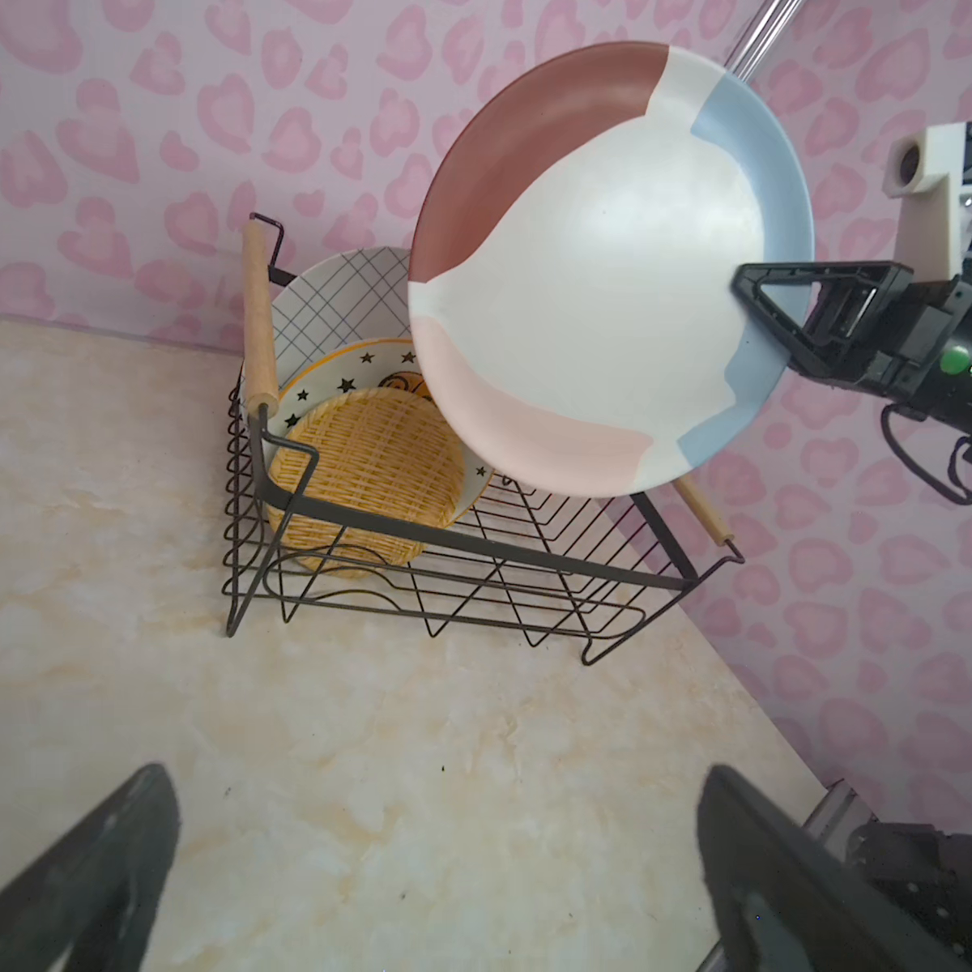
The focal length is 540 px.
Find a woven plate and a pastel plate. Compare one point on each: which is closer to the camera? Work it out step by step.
Woven plate: at (390, 467), depth ~ 48.7 cm
Pastel plate: at (622, 176), depth ~ 33.1 cm
Depths: 33.1 < 48.7
Answer: pastel plate
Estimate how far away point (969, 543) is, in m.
0.618
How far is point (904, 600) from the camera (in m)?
0.659
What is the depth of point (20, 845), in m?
0.281
